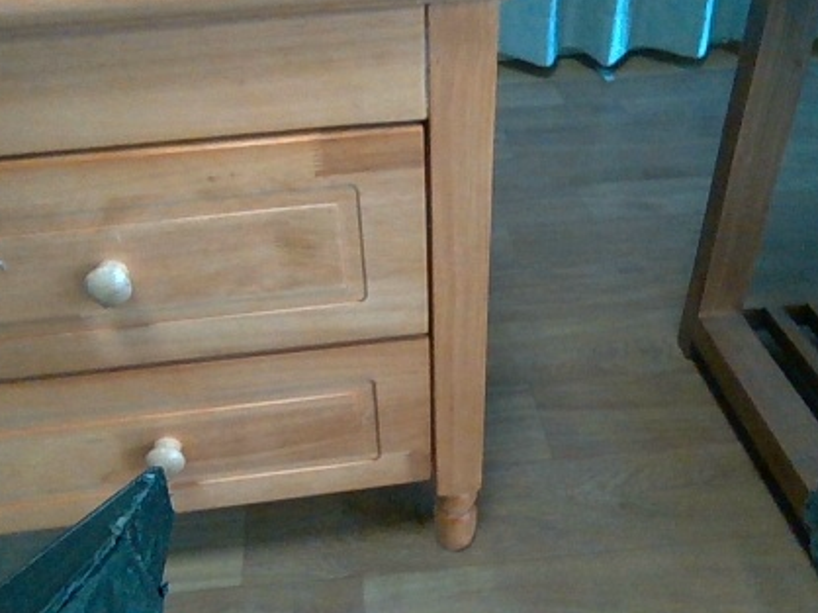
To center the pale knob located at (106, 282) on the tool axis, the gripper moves 178mm left and 133mm down.
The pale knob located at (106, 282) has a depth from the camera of 433mm.
